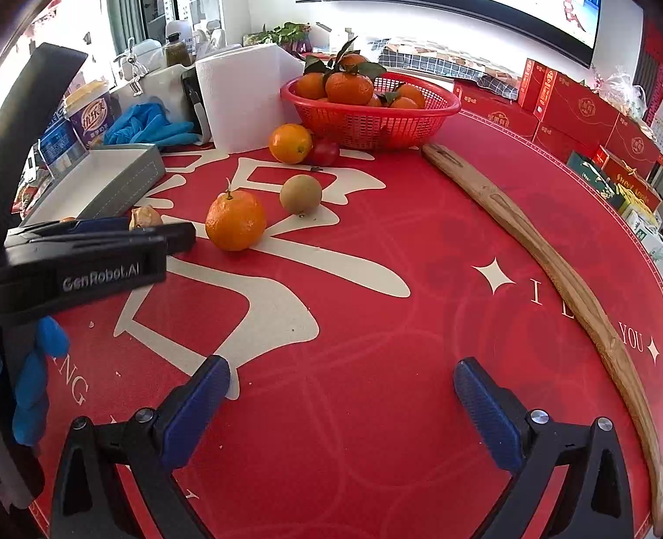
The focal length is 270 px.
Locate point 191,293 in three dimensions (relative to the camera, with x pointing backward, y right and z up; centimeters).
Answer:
(-13.5, -7.8, -1.3)

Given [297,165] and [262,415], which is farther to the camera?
[297,165]

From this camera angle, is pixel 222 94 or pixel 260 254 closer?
pixel 260 254

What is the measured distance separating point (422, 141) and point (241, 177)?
0.515ft

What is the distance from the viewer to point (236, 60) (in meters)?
0.158

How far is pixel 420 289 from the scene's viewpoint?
0.438 ft

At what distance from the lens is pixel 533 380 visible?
0.098m

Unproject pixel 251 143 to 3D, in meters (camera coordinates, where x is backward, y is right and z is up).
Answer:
(-0.221, -0.074, 0.116)

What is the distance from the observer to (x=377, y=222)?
164 millimetres

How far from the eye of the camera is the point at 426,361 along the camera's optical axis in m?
0.110

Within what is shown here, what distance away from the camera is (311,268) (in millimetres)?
143

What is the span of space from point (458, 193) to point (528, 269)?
79mm

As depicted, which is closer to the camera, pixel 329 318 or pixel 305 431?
pixel 305 431

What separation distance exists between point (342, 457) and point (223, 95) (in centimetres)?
26.0

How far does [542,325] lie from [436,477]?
10.1 centimetres

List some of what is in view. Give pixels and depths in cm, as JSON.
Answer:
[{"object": "paper roll", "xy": [242, 100], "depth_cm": 18.9}, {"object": "long wooden stick", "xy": [557, 262], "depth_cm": 13.2}]

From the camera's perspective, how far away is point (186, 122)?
9.36 inches

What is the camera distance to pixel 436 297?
13.0cm
